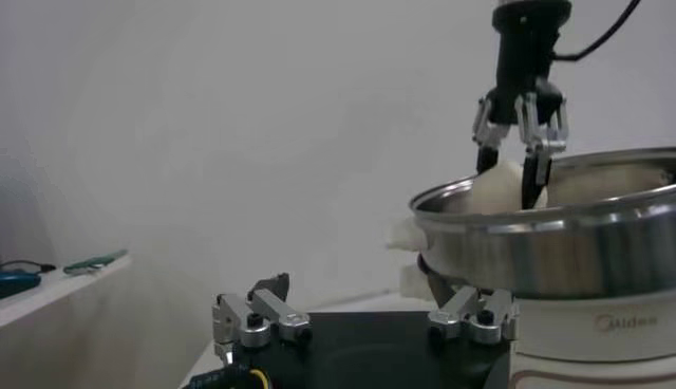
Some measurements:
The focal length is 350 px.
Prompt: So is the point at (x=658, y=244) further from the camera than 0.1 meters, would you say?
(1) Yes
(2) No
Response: 1

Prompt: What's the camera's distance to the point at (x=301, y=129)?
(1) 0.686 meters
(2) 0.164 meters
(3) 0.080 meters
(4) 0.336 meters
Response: 1

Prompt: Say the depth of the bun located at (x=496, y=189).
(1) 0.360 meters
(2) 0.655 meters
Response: 1

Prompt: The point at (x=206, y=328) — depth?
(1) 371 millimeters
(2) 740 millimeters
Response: 2

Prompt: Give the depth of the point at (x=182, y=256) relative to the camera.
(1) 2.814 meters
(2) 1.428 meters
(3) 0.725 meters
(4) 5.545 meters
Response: 3

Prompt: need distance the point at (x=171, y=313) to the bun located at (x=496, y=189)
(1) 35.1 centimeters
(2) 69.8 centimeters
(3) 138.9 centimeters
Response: 2

